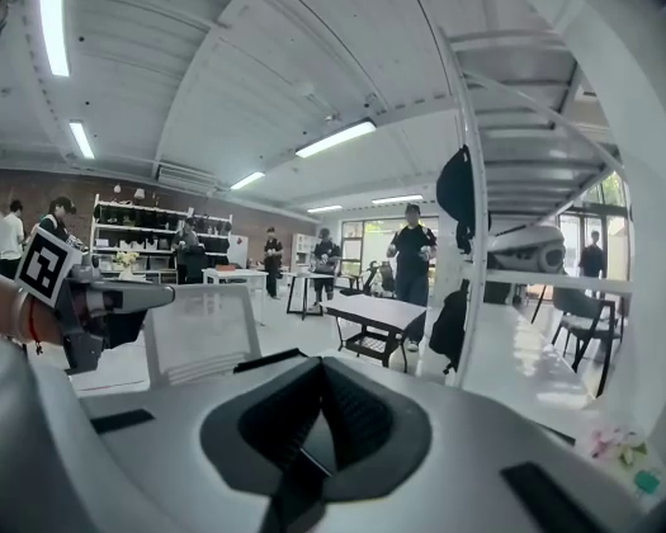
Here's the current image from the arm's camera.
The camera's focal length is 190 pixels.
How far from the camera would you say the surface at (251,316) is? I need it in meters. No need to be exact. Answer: 0.82 m.
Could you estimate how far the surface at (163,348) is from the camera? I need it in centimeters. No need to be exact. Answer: 51 cm.
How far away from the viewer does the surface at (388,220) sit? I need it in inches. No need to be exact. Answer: 192 in.
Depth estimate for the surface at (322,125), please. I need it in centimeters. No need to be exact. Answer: 237 cm.
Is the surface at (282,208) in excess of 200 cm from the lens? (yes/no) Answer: Yes.
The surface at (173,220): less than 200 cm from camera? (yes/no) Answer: No.
